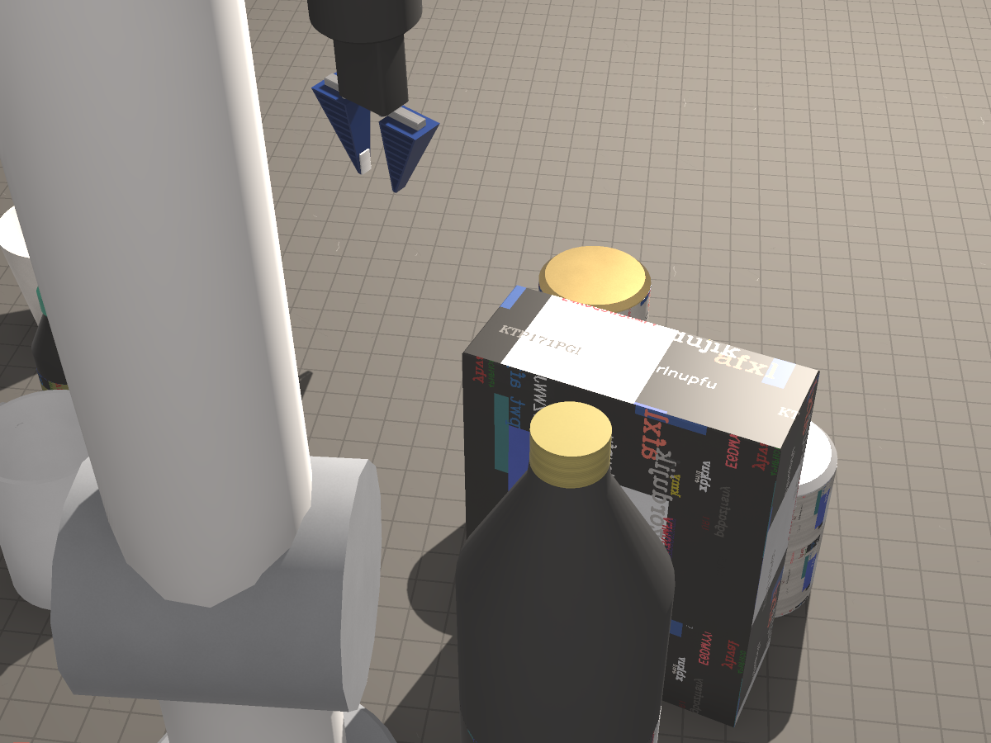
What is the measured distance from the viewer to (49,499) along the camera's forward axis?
0.801m

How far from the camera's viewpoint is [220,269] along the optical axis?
1.516ft

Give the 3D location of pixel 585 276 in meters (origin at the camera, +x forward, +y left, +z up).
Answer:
(0.934, -0.059, 0.063)

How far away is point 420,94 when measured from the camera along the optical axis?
1.346 meters

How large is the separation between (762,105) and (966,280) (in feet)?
0.990

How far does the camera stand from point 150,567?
0.555 meters

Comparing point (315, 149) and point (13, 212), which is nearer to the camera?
point (13, 212)

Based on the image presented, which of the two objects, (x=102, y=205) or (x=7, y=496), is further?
(x=7, y=496)

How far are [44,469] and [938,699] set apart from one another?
0.552 meters

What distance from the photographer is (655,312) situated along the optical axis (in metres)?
1.085

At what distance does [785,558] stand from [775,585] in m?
0.036

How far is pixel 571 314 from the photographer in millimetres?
736

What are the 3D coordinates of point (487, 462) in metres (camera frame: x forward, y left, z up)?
(0.753, 0.004, -0.048)

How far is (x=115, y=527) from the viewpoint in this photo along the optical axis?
1.826 ft

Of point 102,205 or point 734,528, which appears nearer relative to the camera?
point 102,205

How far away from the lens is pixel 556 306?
2.433 ft

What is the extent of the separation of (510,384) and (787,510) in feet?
0.526
